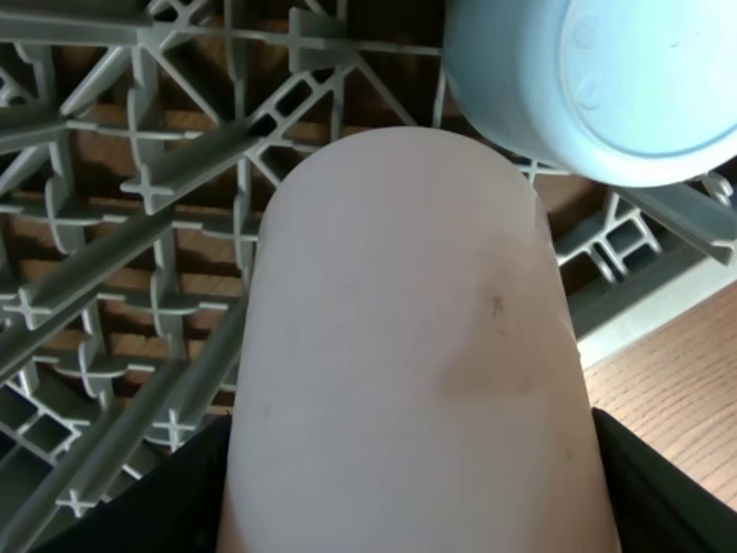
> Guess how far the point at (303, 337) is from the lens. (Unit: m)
approx. 0.080 metres
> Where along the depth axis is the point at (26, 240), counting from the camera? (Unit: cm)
approx. 23.8 centimetres
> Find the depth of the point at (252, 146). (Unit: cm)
approx. 19.1 centimetres
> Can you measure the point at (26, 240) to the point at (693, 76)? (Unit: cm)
approx. 26.5 centimetres
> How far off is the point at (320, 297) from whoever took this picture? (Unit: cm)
approx. 8.2 centimetres
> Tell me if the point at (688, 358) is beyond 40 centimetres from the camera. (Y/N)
N
